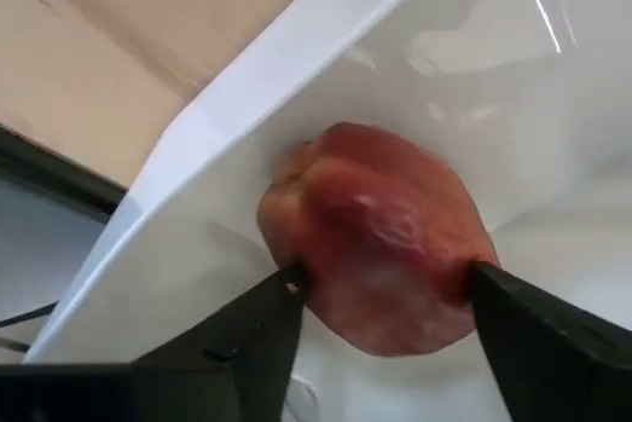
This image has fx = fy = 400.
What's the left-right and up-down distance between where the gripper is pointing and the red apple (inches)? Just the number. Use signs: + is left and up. [0.2, 0.4]
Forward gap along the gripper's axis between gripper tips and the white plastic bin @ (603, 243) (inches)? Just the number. 1.4
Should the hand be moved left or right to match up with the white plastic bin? right
